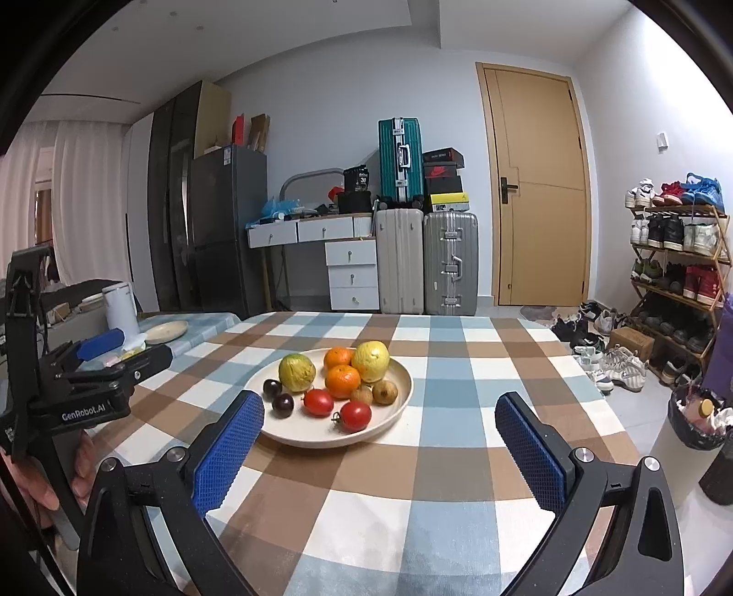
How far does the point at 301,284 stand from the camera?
242.5 cm

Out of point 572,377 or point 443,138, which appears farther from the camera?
point 443,138

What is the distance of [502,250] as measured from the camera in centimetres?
209.0

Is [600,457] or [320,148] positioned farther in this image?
[320,148]

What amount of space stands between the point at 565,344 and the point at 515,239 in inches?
41.37

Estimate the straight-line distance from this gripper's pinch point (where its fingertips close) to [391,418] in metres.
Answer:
0.13

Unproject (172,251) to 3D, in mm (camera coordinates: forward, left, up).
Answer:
(2115, 1996, 638)

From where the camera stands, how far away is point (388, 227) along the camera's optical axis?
1.71 meters

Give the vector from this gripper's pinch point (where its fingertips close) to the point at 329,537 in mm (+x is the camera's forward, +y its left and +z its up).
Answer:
(21, 36, -117)

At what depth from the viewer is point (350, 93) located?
1851mm

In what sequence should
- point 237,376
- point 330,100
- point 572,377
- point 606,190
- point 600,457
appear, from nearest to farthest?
point 600,457
point 572,377
point 237,376
point 606,190
point 330,100

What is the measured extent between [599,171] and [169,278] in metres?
4.12

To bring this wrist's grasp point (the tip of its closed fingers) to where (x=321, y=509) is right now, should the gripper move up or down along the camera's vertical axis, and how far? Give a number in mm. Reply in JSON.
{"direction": "down", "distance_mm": 109}

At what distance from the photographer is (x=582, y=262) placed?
197.0cm

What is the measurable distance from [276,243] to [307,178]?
2.324 ft

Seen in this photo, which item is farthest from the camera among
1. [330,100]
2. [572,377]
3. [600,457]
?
[330,100]

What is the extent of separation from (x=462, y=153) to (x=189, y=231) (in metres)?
2.40

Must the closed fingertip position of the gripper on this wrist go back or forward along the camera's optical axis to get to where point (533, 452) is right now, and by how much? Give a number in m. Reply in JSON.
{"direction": "back", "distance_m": 0.055}

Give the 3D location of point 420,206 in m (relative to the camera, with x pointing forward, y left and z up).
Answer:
(1.724, -0.267, 0.724)

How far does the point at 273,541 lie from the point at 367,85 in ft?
8.91

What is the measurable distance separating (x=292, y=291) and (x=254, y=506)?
7.940ft

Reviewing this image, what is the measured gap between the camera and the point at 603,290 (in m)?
1.82

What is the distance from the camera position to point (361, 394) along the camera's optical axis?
29.1 centimetres

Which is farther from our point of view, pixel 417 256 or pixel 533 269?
pixel 533 269

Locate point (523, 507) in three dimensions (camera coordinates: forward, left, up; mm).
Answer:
(157, -109, -144)

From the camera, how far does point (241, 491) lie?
0.18m

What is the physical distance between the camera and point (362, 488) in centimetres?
19.6
